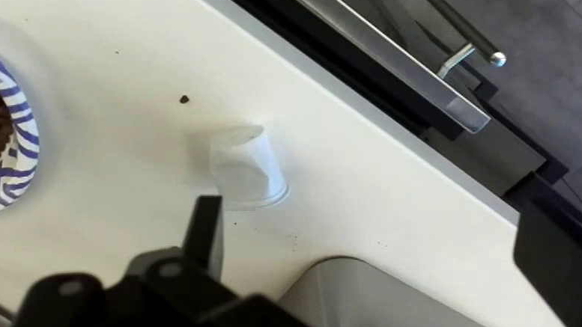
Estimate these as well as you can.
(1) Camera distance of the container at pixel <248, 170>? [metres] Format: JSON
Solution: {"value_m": 0.343}
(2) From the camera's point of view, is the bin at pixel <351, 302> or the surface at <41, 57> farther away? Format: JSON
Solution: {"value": "bin at pixel <351, 302>"}
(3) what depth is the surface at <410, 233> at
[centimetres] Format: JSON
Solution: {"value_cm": 42.1}
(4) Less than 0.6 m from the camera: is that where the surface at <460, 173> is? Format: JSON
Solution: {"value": true}
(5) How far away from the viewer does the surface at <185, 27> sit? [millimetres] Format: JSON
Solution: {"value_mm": 332}
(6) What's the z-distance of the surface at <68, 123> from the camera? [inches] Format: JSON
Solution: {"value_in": 14.2}
